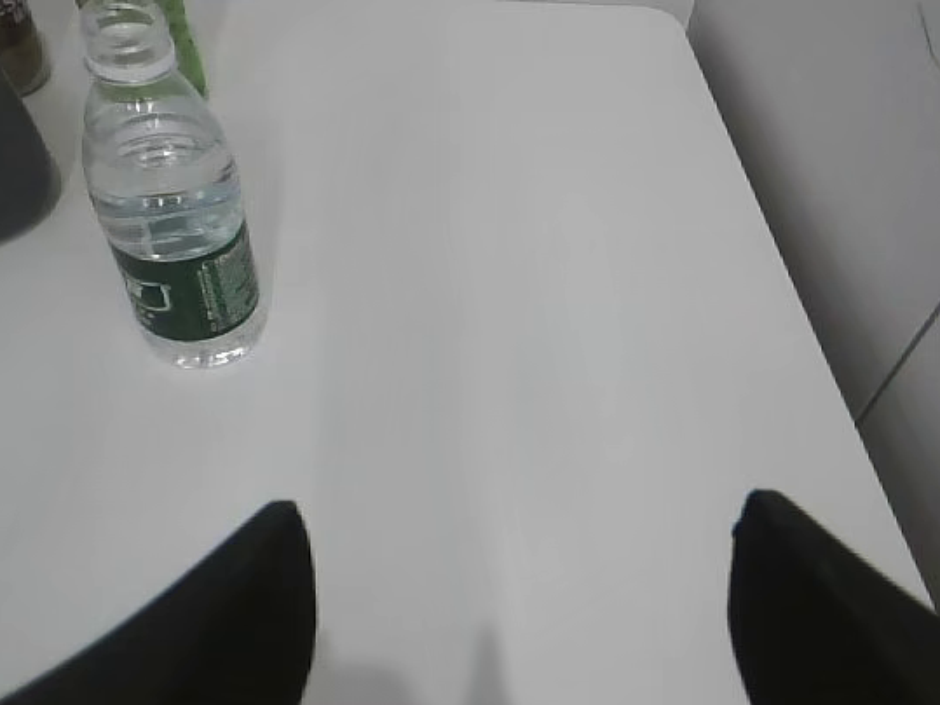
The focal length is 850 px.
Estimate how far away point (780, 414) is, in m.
0.444
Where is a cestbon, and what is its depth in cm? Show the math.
Location: (166, 227)
Edges: (92, 206), (231, 155)
Apparent size = sqrt((231 - 92)^2 + (206 - 155)^2) = 148 px
True size: about 5.7 cm
Depth = focal length * true size / apparent size = 850 * 5.7 / 148 = 32.7 cm
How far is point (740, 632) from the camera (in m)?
0.117
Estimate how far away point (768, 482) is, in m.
0.417
